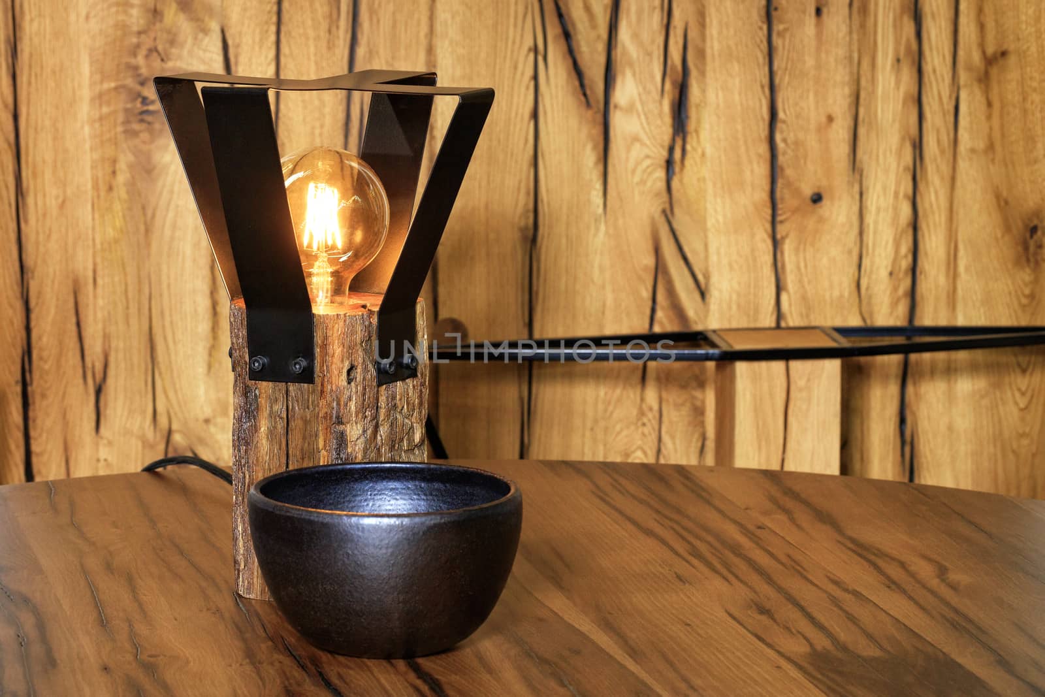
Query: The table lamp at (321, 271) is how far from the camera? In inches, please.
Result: Maybe 49.8 inches.
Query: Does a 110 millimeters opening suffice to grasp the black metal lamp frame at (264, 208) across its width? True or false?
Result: False
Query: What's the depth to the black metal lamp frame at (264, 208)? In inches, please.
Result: 45.9 inches.
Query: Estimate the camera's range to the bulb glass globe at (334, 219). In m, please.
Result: Close to 1.246 meters.
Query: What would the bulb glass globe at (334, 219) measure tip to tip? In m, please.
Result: Around 0.126 meters long.
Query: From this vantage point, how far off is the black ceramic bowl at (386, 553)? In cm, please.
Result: 100.5 centimeters.
